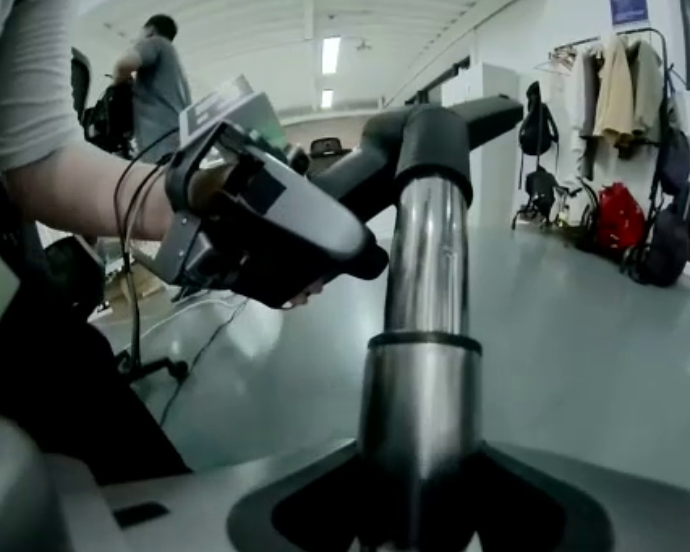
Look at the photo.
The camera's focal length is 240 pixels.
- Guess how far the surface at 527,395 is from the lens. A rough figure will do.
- roughly 44 cm
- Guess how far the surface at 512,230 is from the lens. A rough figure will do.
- roughly 178 cm
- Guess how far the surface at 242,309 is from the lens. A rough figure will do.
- roughly 125 cm
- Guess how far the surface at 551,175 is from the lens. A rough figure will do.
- roughly 151 cm
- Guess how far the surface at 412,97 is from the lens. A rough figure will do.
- roughly 515 cm
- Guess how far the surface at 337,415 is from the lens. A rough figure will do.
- roughly 56 cm
